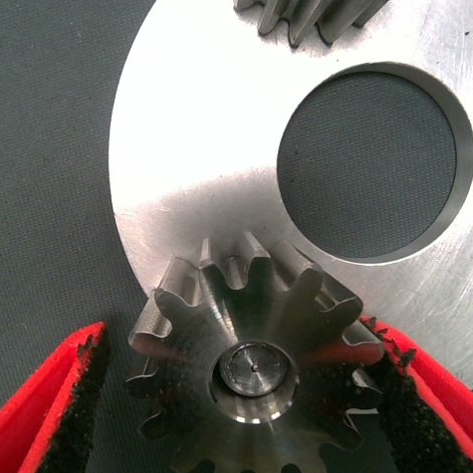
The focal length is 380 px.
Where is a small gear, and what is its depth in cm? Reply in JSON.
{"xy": [253, 343], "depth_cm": 7.3}
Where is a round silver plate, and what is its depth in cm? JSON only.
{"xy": [211, 92], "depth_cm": 9.7}
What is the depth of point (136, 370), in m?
0.07
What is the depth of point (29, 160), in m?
0.10
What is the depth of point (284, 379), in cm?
7.4
